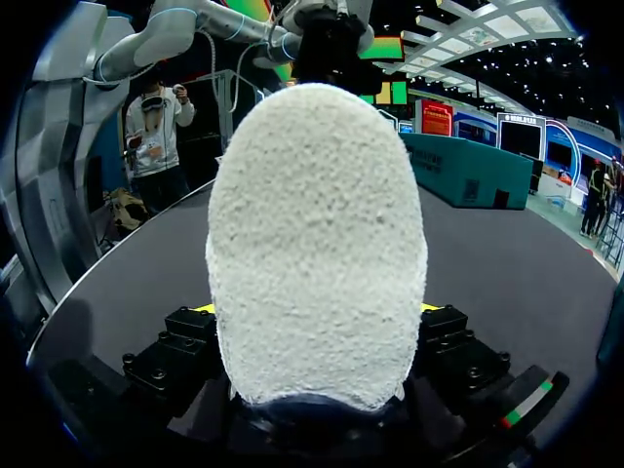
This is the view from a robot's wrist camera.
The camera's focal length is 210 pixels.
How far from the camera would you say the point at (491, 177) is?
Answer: 32.0 cm
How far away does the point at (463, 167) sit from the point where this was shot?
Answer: 32.0 cm
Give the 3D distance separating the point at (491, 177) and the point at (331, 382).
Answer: 48.7 cm
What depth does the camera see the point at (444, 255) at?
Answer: 20.5 cm
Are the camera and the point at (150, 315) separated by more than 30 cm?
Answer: no
